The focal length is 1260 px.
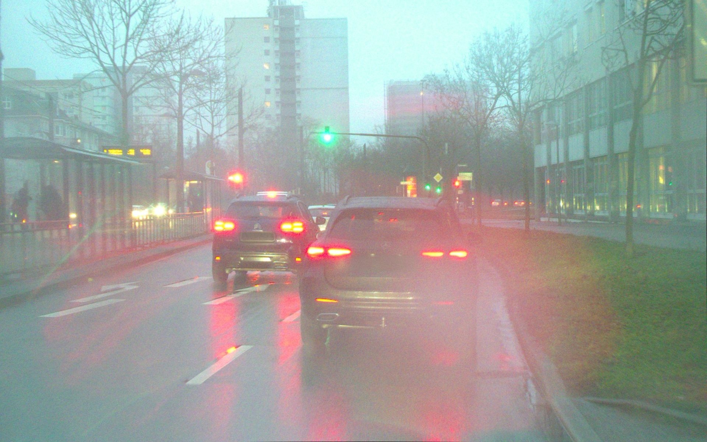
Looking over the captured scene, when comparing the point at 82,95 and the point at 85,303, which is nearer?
the point at 85,303

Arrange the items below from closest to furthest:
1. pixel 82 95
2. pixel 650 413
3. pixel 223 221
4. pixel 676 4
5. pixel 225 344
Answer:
pixel 650 413, pixel 676 4, pixel 225 344, pixel 223 221, pixel 82 95

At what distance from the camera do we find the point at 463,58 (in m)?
10.3

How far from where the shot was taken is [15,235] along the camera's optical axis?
20883mm

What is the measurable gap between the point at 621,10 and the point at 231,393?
14.4 feet

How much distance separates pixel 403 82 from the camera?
12.4m

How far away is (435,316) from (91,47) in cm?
2661

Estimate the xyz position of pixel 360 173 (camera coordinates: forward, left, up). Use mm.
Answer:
(12312, -94, 415)

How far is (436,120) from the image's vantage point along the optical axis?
33.7 feet

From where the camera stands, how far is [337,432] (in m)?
12.2

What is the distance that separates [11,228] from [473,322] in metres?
13.7

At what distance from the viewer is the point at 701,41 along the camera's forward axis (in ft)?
32.8

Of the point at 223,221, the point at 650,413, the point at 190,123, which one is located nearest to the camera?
the point at 650,413

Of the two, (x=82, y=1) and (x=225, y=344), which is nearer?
(x=225, y=344)

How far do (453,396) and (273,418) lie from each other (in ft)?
5.72

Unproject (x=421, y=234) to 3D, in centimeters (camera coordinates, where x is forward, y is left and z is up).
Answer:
(1227, -68, -17)

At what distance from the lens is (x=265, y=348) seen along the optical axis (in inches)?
479

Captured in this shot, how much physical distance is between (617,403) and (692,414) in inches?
22.4

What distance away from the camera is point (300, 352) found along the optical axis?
12.3m

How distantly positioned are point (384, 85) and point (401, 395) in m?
3.00

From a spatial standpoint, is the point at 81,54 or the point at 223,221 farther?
the point at 81,54

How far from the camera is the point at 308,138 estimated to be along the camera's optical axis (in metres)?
12.2

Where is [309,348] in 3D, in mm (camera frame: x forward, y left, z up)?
(12300, 411, -1278)
